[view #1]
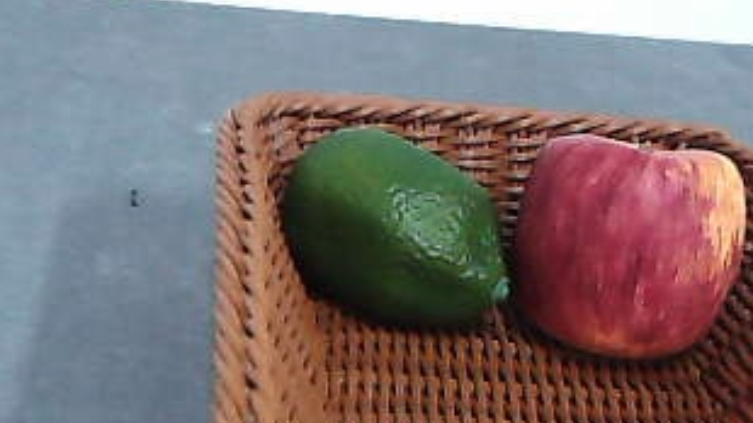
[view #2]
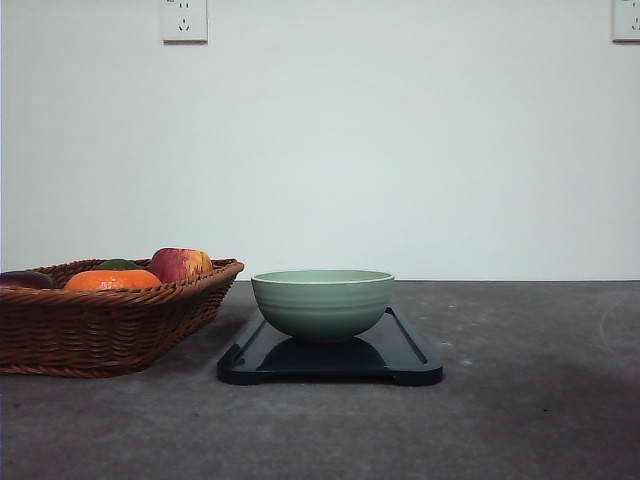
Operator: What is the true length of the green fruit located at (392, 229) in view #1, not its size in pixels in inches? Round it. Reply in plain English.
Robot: Based on the photo, the length of the green fruit located at (392, 229) in view #1 is estimated at 3 inches.
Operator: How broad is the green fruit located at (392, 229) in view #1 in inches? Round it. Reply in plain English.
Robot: The green fruit located at (392, 229) in view #1 has a width of 2 inches.
